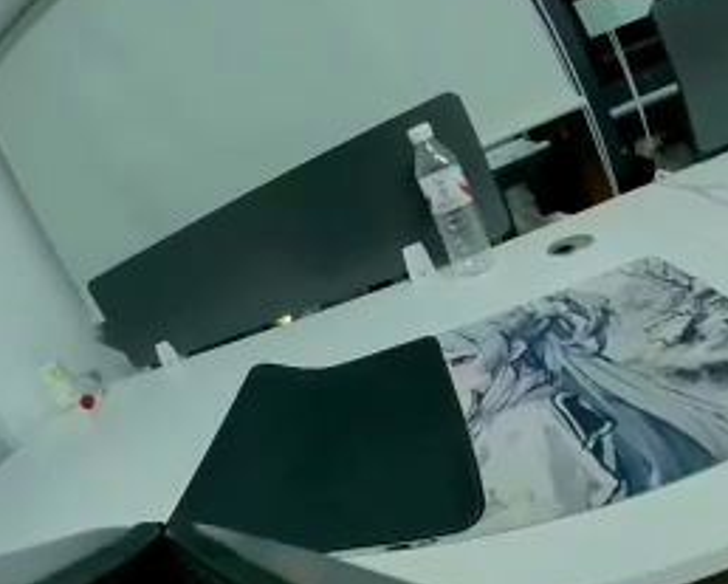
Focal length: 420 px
> What distance separates the mat near (354,441) from the camera?
16 in
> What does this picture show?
A tilted view of a white desk with a dark mat, an illustrated mat, a clear bottle and a dark divider panel behind them.
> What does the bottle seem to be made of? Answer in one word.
Plastic
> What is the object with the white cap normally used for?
Holding drinks
> The spot at pixel (402,548) closer than the spot at pixel (419,181)? (Y/N)
Y
> Along the viewing direction, how far away is the spot at pixel (342,475)?
14 in
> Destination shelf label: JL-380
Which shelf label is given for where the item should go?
The item should go to the shelf labelled JL-380.
> Estimate the camera's range to the spot at pixel (244,114).
33 in
